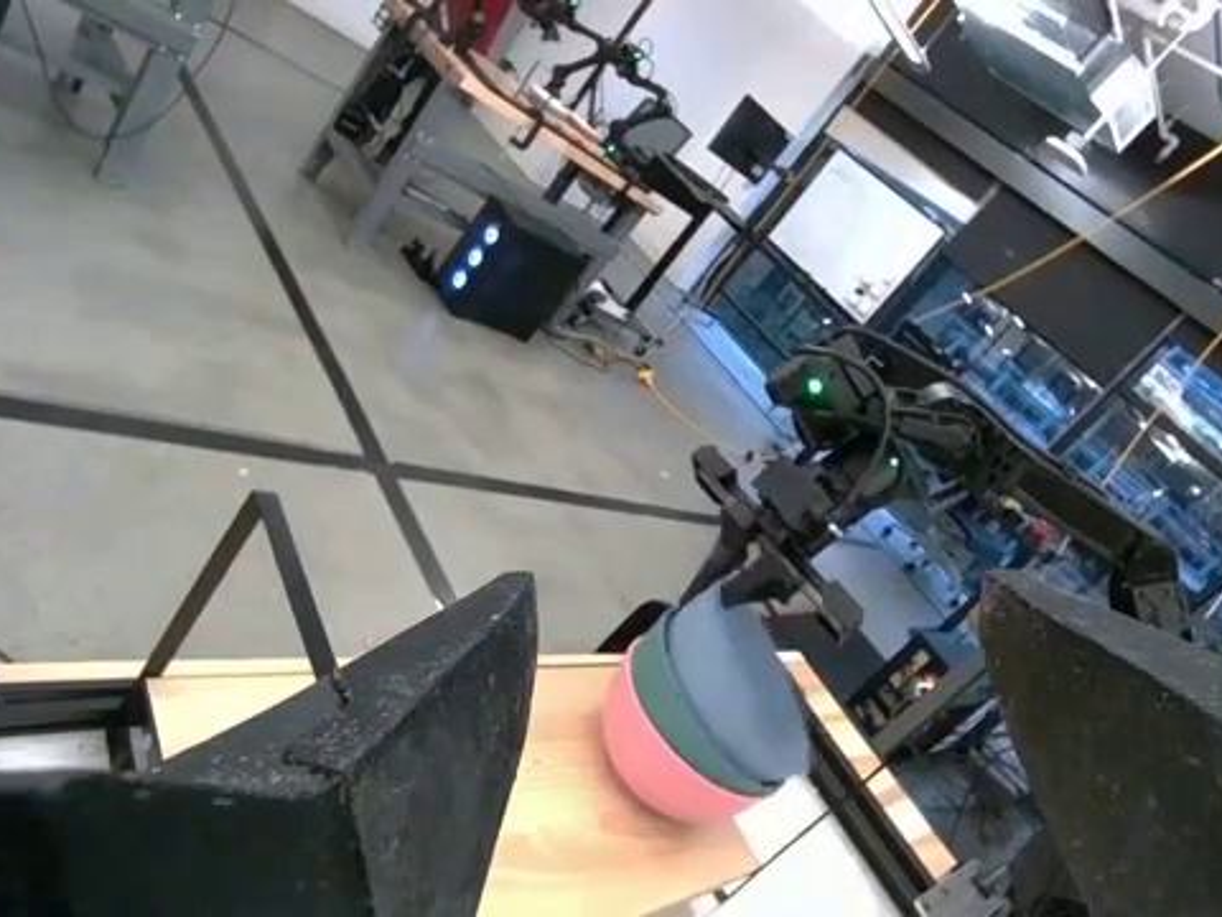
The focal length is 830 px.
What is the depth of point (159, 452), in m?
1.76
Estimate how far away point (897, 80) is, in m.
4.72
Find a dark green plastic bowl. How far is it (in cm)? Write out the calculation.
Position in the image: (663, 676)
Edge pixels: (644, 639), (734, 790)
Span in pixels = sqrt((734 - 644)**2 + (790 - 639)**2) = 176 px
True span ~ 11.9 cm
Depth = focal length * true span / span in pixels = 830 * 11.9 / 176 = 56.1 cm
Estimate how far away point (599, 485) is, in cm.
311.5
